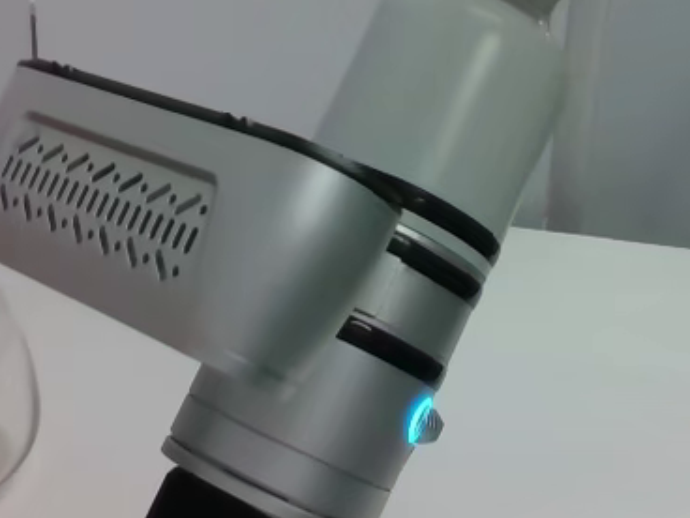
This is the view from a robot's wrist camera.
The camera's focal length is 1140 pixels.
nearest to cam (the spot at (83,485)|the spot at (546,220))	the spot at (83,485)
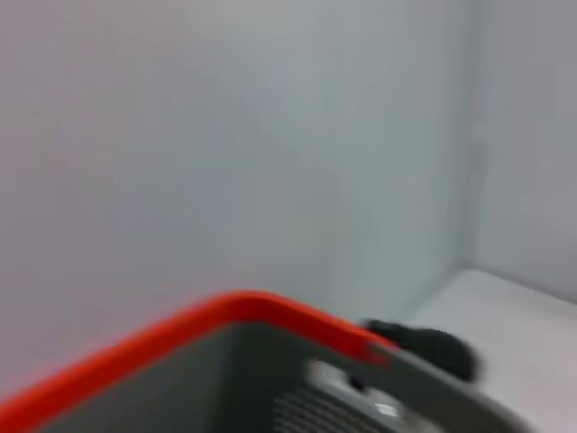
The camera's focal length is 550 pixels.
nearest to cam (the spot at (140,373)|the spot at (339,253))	the spot at (140,373)
